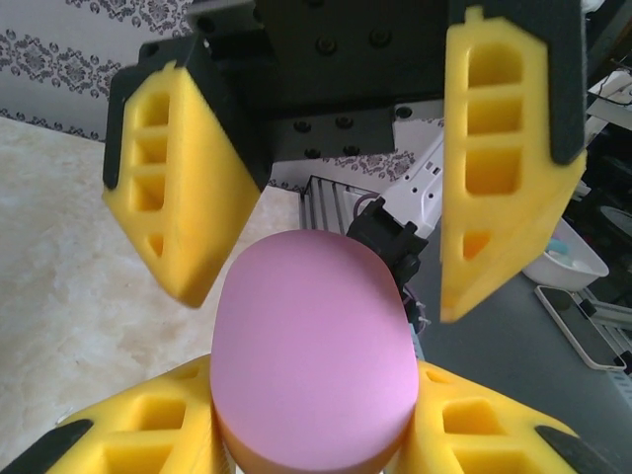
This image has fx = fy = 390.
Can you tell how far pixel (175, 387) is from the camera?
I'd say 7.4 cm.
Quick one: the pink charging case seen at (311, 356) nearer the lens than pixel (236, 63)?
yes
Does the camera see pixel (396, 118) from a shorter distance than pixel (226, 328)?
no
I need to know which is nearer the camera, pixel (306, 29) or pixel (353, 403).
Pixel (353, 403), it seems.
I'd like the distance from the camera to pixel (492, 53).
It's about 8.4 cm away.
